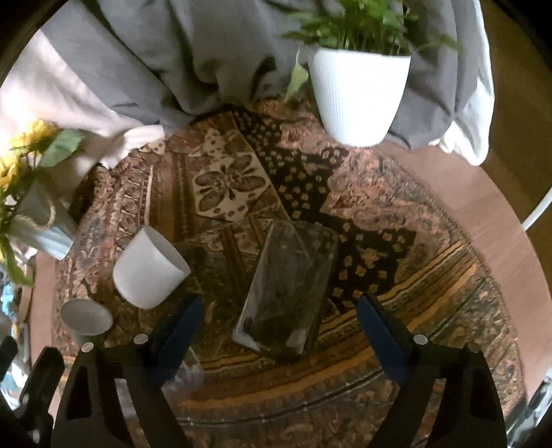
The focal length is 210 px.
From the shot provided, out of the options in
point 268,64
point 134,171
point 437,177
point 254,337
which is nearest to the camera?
point 254,337

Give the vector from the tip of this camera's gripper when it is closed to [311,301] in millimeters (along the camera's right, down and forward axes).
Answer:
(20, 6, 4)

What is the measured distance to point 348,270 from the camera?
0.193 metres

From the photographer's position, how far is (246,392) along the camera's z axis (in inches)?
5.80

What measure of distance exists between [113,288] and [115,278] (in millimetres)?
90

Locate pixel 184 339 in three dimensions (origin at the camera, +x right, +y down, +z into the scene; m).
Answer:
(-0.043, 0.047, 0.082)

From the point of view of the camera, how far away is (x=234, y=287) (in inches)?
7.89

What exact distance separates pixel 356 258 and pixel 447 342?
0.133 m

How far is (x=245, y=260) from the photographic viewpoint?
0.704 ft

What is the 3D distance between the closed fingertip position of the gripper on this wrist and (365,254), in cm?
11.1

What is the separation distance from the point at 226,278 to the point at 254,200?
10.2 cm

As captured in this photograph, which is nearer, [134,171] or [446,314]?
[446,314]

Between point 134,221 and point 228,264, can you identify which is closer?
point 228,264

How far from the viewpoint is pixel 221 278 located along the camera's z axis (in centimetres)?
20.7

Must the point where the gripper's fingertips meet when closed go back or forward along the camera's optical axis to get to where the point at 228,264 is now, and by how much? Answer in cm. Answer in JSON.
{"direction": "forward", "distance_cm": 8.5}

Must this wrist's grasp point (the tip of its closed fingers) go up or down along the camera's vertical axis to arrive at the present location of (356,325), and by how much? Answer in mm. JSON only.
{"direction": "down", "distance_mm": 42}

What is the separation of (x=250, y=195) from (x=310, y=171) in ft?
0.274

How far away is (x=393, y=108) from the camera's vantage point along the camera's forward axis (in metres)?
0.223

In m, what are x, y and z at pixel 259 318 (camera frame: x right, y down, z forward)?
(-0.012, 0.053, 0.129)

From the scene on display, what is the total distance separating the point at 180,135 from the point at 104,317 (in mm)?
327

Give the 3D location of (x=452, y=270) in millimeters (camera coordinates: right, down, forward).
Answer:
(187, 37, 170)

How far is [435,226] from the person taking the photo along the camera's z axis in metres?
0.199

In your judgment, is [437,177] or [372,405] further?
[437,177]

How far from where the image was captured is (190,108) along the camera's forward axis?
0.988 feet

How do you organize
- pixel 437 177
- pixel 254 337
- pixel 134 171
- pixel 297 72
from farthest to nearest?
pixel 134 171 → pixel 437 177 → pixel 297 72 → pixel 254 337

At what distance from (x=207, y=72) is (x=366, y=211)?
30.7 cm

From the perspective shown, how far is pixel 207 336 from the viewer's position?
17.7 centimetres
